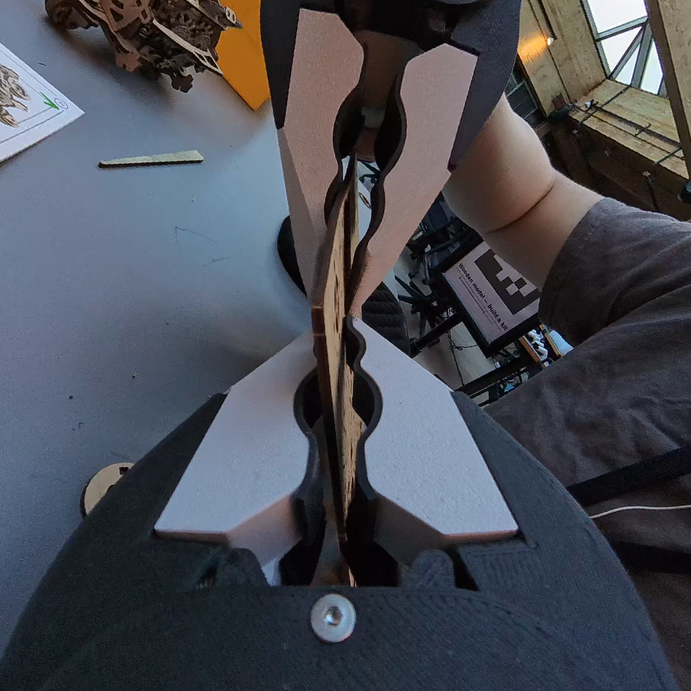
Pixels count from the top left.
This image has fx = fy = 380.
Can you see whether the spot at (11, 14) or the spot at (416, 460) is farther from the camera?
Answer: The spot at (11, 14).
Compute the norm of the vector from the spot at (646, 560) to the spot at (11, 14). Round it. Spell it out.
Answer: Forty-nine centimetres.
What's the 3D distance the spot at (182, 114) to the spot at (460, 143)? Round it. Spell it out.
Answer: Twenty-eight centimetres.
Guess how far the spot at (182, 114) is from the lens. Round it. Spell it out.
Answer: Thirty-two centimetres.
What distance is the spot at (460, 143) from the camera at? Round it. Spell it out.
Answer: Fourteen centimetres.
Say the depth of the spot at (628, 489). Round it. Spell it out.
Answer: Twenty-five centimetres.
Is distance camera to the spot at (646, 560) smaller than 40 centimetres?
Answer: Yep.
